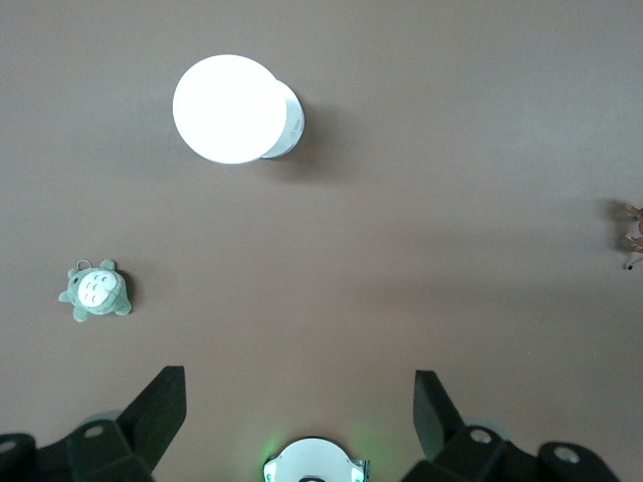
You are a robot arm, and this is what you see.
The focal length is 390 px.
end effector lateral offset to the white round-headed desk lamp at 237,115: 8 centimeters left
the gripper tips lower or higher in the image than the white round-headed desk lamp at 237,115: lower
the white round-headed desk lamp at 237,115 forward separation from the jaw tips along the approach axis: 25 centimeters
